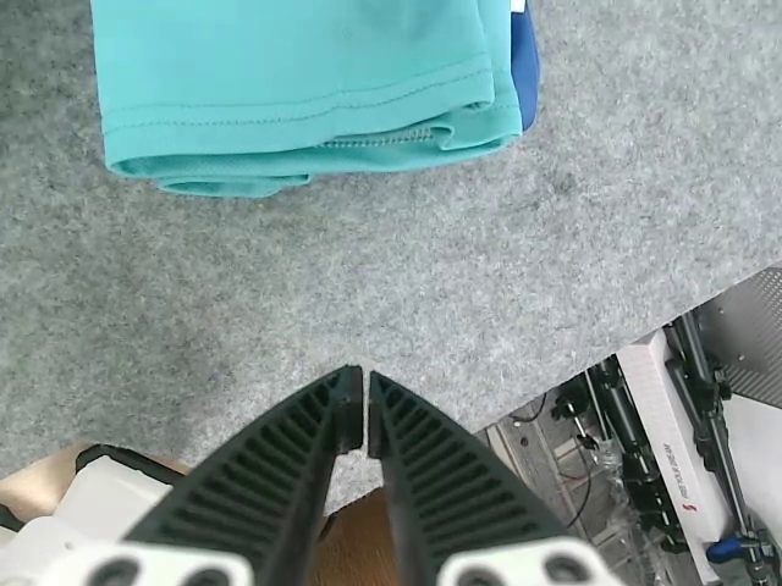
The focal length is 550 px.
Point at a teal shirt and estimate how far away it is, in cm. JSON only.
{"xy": [306, 84], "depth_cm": 19.7}
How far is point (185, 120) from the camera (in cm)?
18.7
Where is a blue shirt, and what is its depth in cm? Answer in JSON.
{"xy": [526, 72], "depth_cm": 22.2}
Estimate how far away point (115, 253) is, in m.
0.242
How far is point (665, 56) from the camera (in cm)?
29.7
